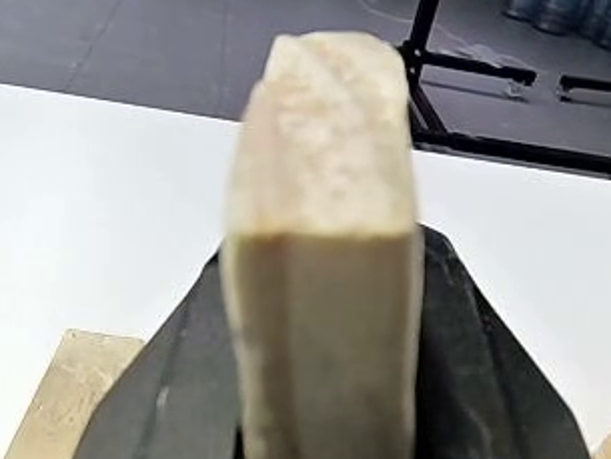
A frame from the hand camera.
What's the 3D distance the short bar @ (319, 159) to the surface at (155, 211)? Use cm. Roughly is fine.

24 centimetres

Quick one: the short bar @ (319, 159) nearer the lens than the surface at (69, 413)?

yes

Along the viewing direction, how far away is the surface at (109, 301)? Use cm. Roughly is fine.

23 centimetres

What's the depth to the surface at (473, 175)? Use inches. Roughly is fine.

15 inches

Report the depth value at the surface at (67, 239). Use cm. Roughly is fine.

26 centimetres

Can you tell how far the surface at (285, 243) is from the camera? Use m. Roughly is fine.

0.05 metres

